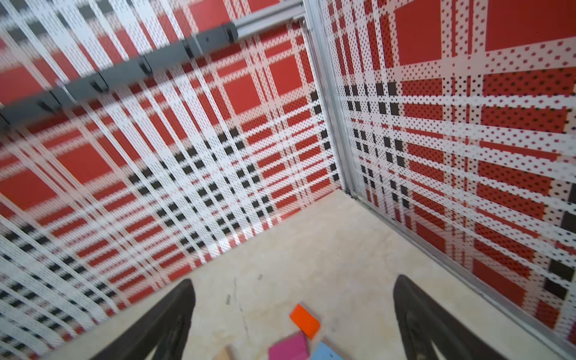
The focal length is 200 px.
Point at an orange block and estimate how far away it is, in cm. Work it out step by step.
Location: (301, 316)
Opposite edges: (293, 311), (316, 332)
Size in pixels = √((316 − 293)² + (332 − 311)²) = 31 px
True size ≈ 4.9 cm
Depth = focal length × true size / size in pixels = 200 × 4.9 / 31 = 31.6 cm
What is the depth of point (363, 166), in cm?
56.3
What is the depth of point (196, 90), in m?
0.45
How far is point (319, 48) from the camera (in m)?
0.48
